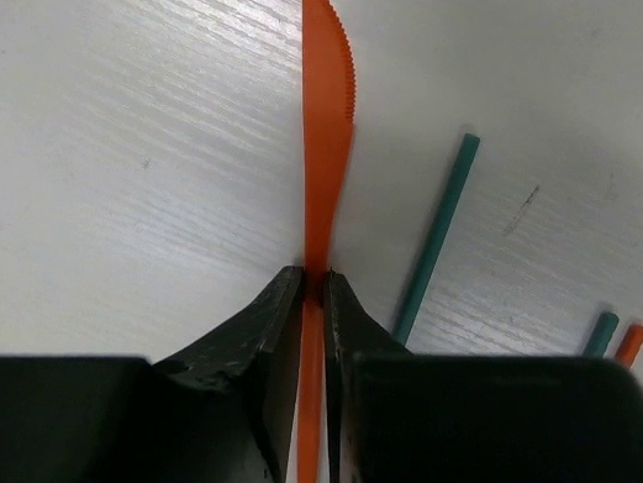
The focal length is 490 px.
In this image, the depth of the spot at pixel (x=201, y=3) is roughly 0.12 meters.
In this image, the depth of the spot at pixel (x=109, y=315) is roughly 0.17 meters.
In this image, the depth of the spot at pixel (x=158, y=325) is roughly 0.17 meters.
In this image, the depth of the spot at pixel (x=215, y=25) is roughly 0.13 meters.
